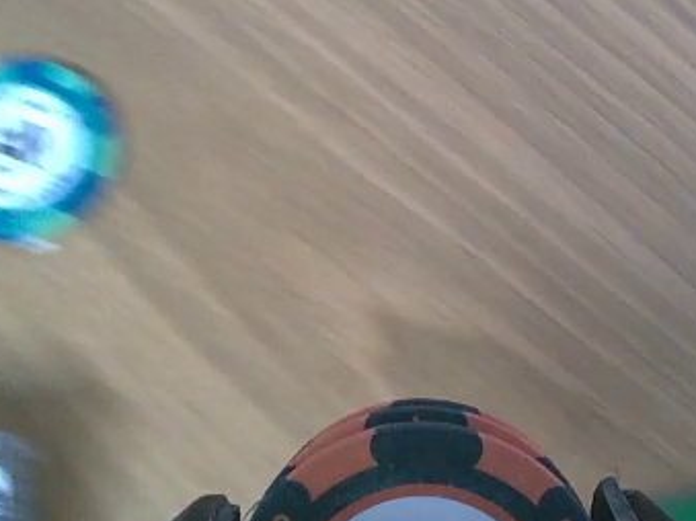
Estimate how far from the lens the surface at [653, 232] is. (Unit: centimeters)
around 16.1cm
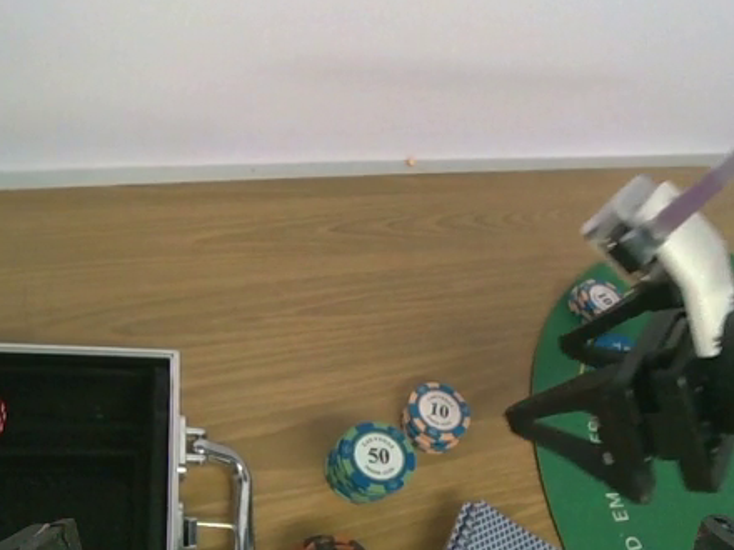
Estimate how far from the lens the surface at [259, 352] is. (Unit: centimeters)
around 40.9cm
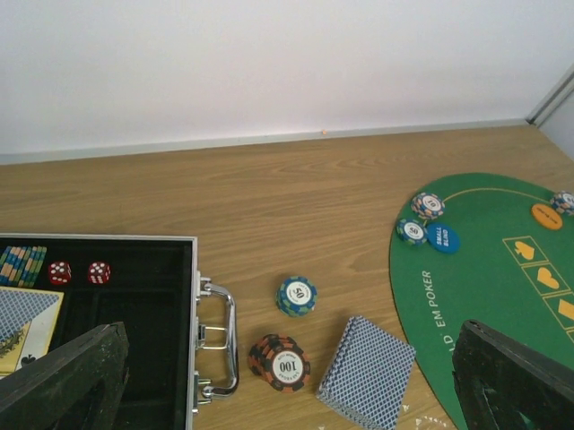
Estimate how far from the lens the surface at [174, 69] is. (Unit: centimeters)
around 43.3cm
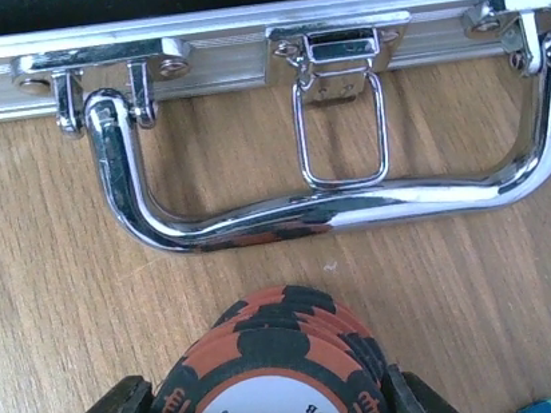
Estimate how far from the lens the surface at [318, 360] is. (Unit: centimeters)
around 8.0cm
